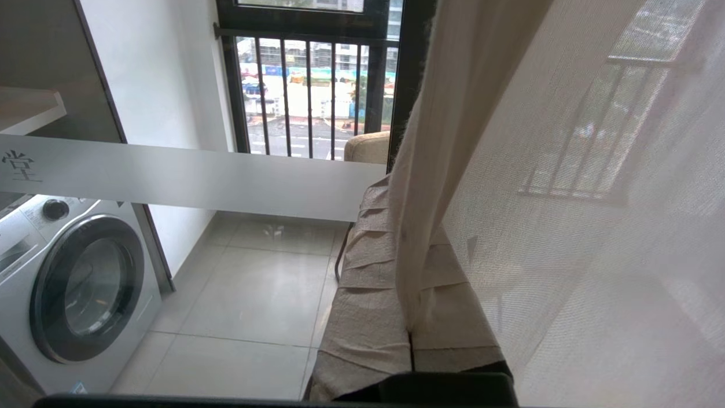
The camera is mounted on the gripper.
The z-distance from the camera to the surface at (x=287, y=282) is 185.3 cm.
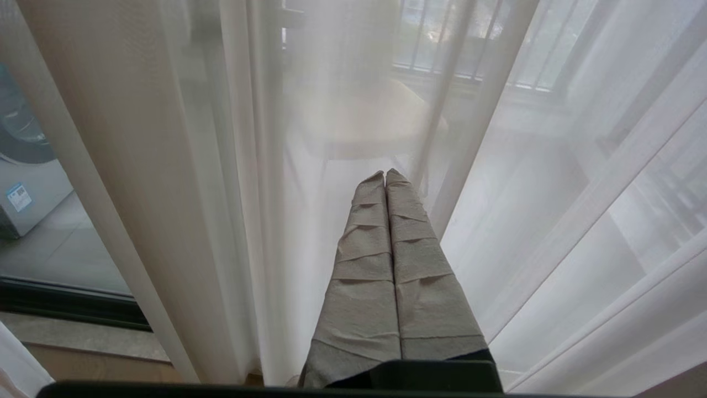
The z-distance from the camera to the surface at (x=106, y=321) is 116.5 cm.
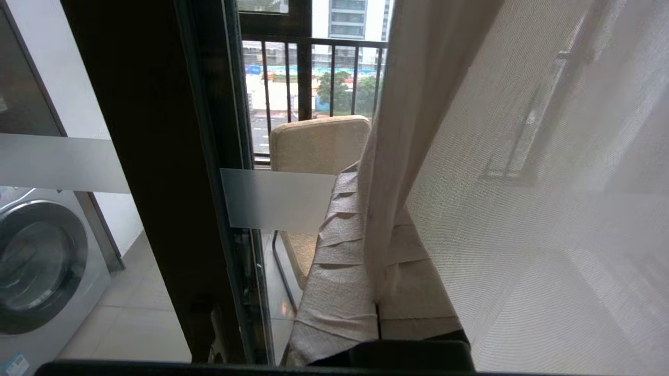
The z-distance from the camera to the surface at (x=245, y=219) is 35.9 cm.
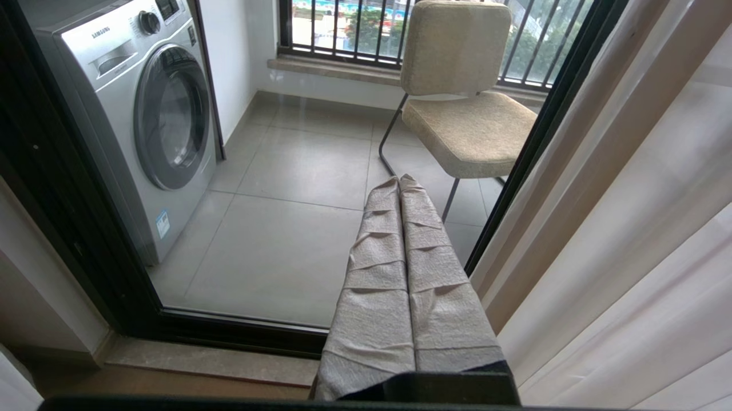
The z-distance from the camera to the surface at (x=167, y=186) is 120.4 cm.
